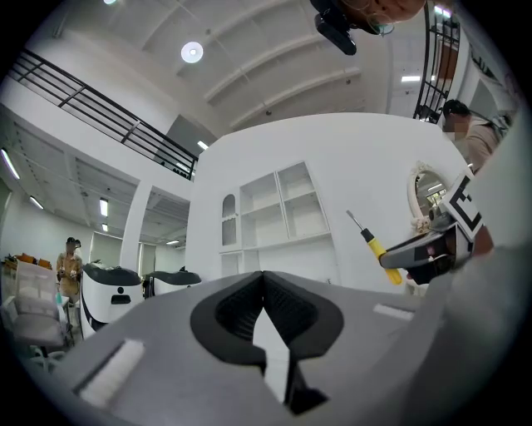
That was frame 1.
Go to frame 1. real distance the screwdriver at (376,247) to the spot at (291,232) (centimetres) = 79
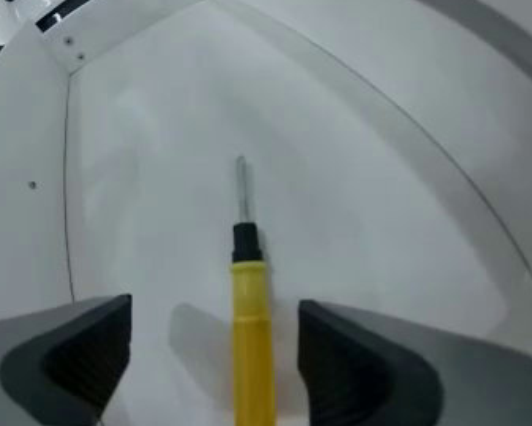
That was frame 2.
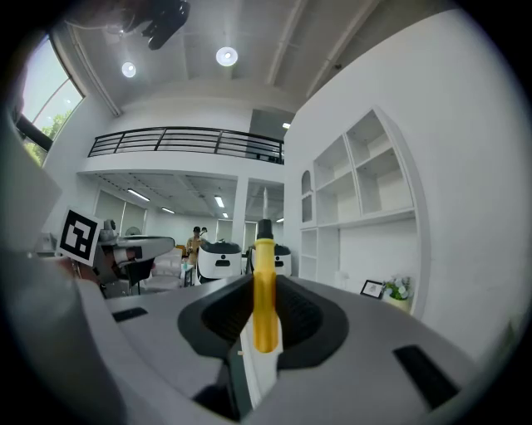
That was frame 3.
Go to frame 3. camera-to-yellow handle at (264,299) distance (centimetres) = 10
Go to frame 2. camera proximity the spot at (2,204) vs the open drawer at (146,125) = spot at (2,204)
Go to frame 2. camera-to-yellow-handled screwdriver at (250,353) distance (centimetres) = 11
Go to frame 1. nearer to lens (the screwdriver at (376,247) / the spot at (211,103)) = screwdriver at (376,247)
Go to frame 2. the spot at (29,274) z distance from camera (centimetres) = 11
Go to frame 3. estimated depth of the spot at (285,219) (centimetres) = 239
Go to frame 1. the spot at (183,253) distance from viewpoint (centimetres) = 576
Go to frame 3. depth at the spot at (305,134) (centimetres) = 184
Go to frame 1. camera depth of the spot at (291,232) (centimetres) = 94
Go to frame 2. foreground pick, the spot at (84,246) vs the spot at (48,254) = spot at (48,254)
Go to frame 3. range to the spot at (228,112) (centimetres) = 316
